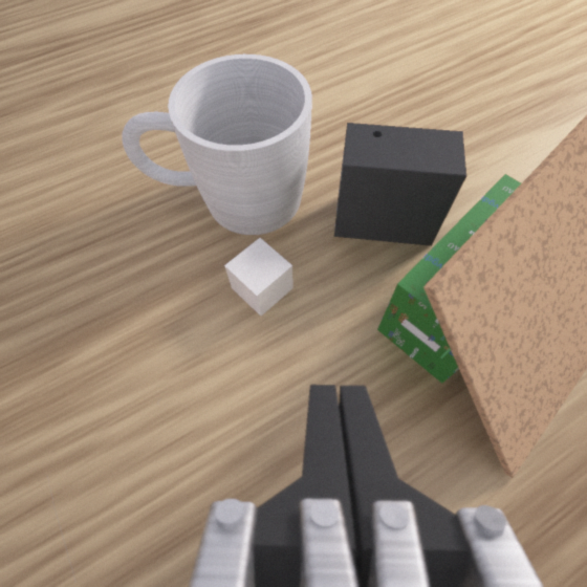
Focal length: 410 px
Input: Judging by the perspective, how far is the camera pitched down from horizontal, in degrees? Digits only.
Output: 63
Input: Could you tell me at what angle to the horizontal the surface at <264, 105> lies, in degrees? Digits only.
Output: 87
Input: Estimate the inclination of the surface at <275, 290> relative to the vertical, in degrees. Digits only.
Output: 0
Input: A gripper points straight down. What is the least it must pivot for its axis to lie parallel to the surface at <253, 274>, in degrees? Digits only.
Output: 90
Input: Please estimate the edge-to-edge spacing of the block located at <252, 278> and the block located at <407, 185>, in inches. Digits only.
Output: 2
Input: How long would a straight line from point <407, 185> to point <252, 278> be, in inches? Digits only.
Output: 4
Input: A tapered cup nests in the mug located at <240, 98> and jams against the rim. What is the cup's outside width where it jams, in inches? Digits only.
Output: 3
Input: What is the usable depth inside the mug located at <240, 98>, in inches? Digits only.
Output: 3
